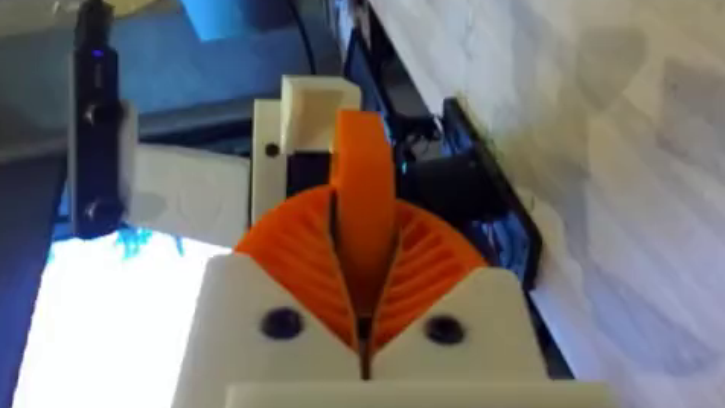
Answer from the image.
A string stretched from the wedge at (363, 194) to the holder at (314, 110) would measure 11.8 centimeters.
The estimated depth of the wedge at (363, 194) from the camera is 17.7 centimeters.
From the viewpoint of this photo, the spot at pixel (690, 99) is 23.4 centimeters away.
